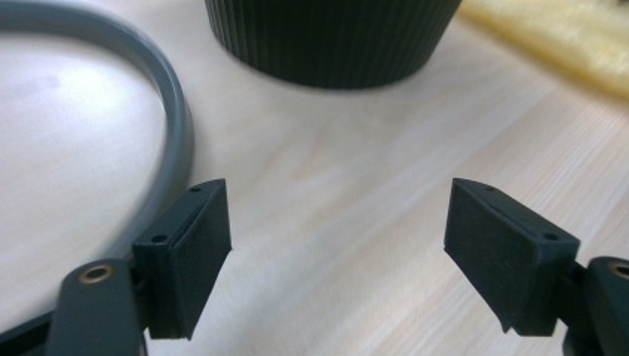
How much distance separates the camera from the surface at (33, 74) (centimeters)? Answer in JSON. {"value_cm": 20.7}
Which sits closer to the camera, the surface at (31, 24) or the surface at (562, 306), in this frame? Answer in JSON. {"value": "surface at (562, 306)"}
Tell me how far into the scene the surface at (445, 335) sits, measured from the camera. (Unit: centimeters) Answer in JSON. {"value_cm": 14.8}
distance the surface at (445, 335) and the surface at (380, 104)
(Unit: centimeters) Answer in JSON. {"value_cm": 15.1}
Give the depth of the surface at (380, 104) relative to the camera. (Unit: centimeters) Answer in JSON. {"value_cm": 23.0}
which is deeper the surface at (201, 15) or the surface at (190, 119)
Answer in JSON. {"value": "surface at (201, 15)"}
